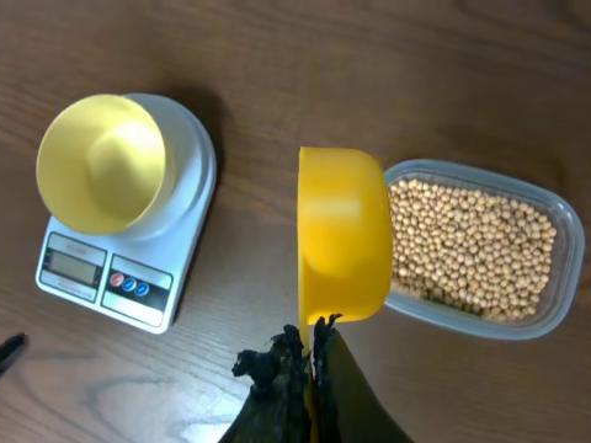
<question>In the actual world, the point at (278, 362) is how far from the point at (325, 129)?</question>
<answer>about 33.5 cm</answer>
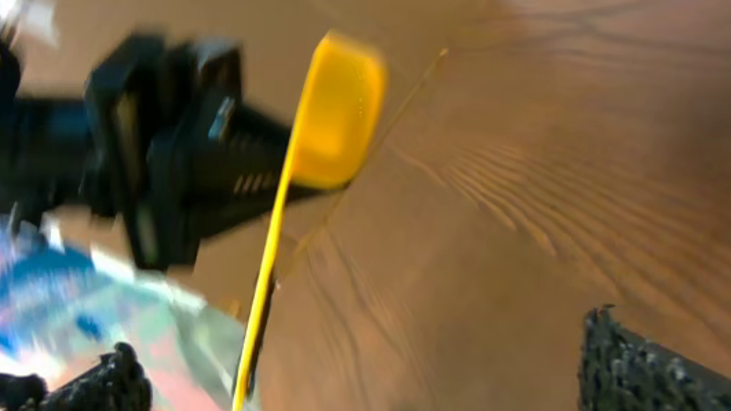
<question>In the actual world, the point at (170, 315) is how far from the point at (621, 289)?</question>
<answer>about 92.9 cm</answer>
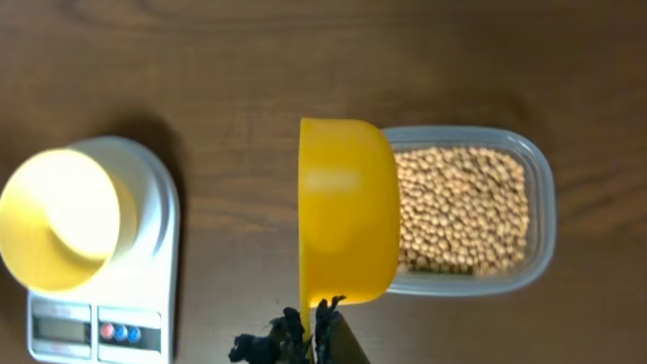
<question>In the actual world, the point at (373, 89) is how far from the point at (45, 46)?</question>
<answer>about 36.4 cm</answer>
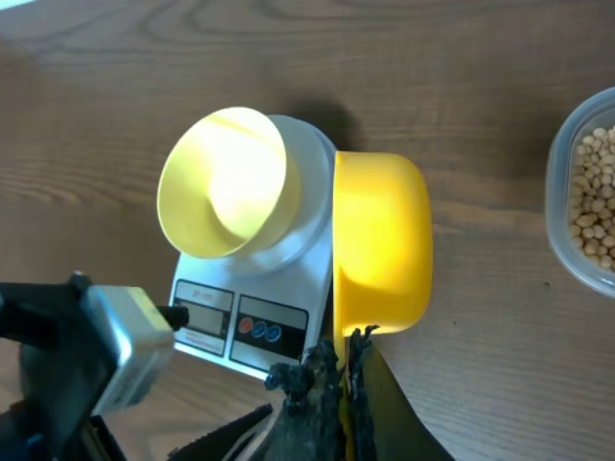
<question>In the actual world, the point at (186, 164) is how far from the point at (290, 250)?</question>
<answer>about 11.4 cm</answer>
